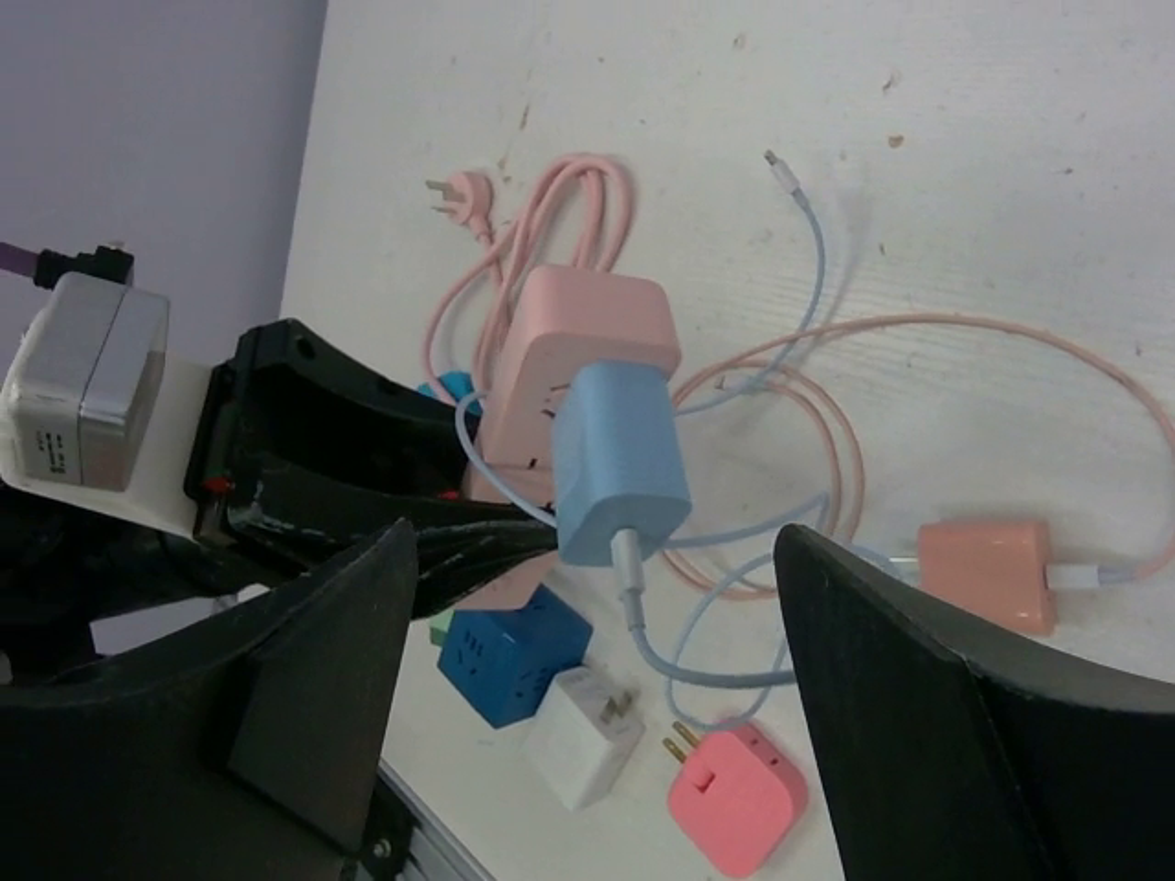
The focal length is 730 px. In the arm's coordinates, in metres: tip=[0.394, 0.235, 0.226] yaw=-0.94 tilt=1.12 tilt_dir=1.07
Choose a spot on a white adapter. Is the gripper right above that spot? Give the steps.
White adapter: pixel (584, 733)
Spot straight below the gripper: (926, 522)
Gap right in the picture ≈ -0.175 m
Gap up in the picture ≈ -0.116 m
Picture right, in the arm's axes = (cos(yaw), sin(yaw)) = (cos(-0.94), sin(-0.94)) = (0.590, -0.808)
Picture up, in the arm's axes = (-sin(yaw), cos(yaw)) = (0.808, 0.590)
Move = gap right × picture right + gap up × picture up = -0.175 × (0.590, -0.808) + (-0.116) × (0.808, 0.590) = (-0.197, 0.073) m
Target = tip + move = (0.394, 0.235) + (-0.197, 0.073) = (0.197, 0.308) m
Length of the move = √((-0.197)² + 0.073²) = 0.210 m
Lined up (within 0.02 m)? 0.210 ≥ 0.02, so no
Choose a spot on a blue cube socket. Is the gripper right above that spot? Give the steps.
Blue cube socket: pixel (500, 656)
Spot straight below the gripper: (926, 522)
Gap right in the picture ≈ -0.209 m
Gap up in the picture ≈ -0.075 m
Picture right, in the arm's axes = (cos(yaw), sin(yaw)) = (cos(-0.94), sin(-0.94)) = (0.590, -0.808)
Picture up, in the arm's axes = (-sin(yaw), cos(yaw)) = (0.808, 0.590)
Move = gap right × picture right + gap up × picture up = -0.209 × (0.590, -0.808) + (-0.075) × (0.808, 0.590) = (-0.184, 0.125) m
Target = tip + move = (0.394, 0.235) + (-0.184, 0.125) = (0.210, 0.360) m
Length of the move = √((-0.184)² + 0.125²) = 0.222 m
Lined up (within 0.02 m)? 0.222 ≥ 0.02, so no
